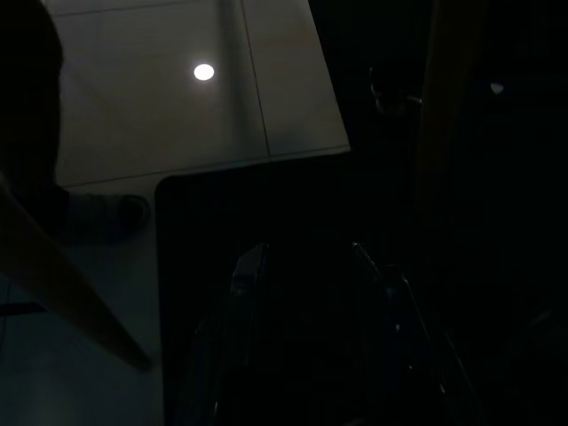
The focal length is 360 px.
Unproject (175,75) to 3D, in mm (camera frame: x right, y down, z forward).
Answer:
(-297, -377, 970)

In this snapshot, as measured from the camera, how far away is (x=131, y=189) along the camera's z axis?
84.3cm

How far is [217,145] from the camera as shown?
885mm

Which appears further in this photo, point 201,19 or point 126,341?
point 201,19

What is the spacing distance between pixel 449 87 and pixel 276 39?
70.7 cm

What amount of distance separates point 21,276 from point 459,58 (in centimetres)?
49.8

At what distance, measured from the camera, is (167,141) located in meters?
0.892

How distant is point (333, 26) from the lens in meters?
1.028

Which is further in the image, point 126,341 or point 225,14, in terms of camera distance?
point 225,14

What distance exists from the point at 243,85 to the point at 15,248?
0.762 metres

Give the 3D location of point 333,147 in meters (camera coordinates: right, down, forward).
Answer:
(0.118, -0.162, 0.872)

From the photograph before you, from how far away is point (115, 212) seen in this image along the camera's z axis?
77.1 cm

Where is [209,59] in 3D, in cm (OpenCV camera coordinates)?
(-20.7, -43.2, 99.2)

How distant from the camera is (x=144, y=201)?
0.821m

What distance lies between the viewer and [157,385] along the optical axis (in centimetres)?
66.3

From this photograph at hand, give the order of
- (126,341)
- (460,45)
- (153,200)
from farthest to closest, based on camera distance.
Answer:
(153,200) → (126,341) → (460,45)

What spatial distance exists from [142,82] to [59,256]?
732 millimetres

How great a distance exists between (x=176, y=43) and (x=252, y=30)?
0.220m

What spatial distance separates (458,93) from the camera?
1.462 feet

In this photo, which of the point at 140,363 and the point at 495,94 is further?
the point at 495,94

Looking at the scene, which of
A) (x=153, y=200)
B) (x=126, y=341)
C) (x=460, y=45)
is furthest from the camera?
(x=153, y=200)

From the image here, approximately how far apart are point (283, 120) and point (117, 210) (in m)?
0.447

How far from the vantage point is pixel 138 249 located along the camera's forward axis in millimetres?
775
